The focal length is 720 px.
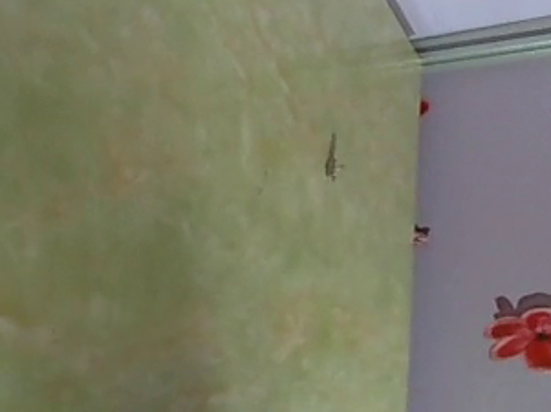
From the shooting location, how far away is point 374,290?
715 mm

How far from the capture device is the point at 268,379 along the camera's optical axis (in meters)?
0.511

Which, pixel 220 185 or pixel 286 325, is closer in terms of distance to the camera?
pixel 220 185

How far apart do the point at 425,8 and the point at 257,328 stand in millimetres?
535

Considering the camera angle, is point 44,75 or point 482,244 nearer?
point 44,75

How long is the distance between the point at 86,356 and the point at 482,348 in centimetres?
57.6

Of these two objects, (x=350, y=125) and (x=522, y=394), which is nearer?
(x=350, y=125)

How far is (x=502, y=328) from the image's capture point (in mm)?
814

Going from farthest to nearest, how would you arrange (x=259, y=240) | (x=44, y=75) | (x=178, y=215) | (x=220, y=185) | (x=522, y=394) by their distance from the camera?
(x=522, y=394) → (x=259, y=240) → (x=220, y=185) → (x=178, y=215) → (x=44, y=75)

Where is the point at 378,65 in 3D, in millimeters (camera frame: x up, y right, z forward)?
(150, 109, 766)

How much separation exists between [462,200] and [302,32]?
0.378 meters

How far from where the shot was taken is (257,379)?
19.48 inches

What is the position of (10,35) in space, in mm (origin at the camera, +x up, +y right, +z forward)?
(75, -118, 312)

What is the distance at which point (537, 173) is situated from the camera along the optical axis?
0.853m

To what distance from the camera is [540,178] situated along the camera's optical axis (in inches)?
33.40

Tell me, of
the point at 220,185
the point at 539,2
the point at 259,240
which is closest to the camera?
the point at 220,185

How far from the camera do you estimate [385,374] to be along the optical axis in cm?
72.9

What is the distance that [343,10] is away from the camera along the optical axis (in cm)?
68.0

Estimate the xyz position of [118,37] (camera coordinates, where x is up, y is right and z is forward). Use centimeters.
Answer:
(9.0, -8.4, 37.8)

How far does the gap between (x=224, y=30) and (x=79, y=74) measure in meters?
0.153

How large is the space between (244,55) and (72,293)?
23.1 cm

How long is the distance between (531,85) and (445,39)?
12.2cm

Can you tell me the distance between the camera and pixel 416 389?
832 millimetres
